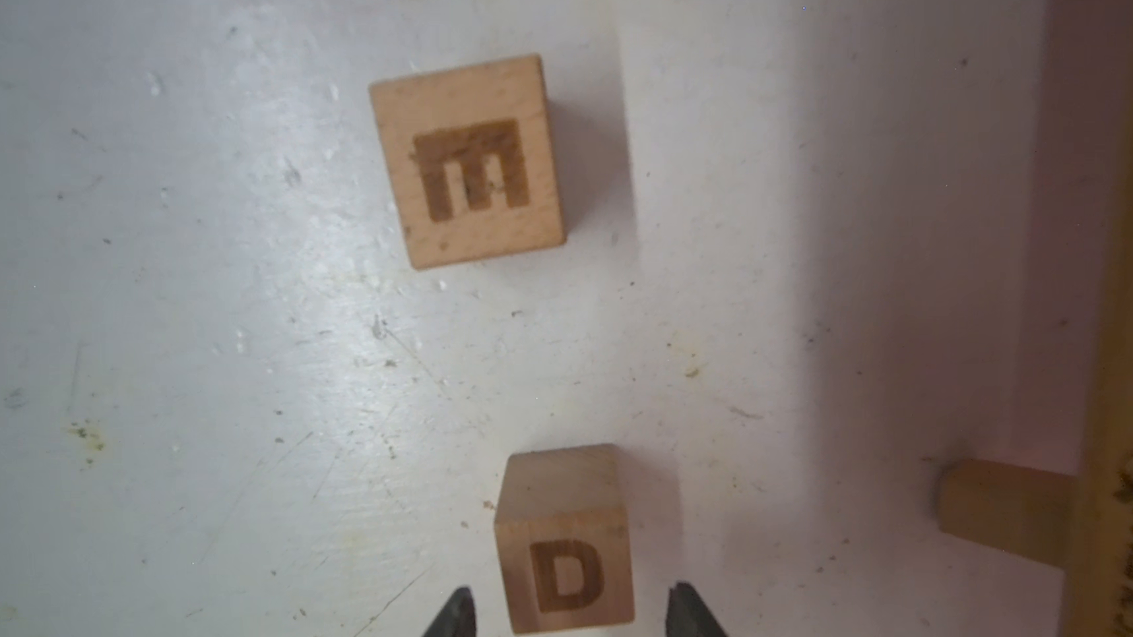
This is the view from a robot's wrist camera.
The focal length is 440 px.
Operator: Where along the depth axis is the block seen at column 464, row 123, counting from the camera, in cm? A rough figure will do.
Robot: 8 centimeters or so.
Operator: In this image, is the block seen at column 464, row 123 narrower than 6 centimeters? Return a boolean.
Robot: true
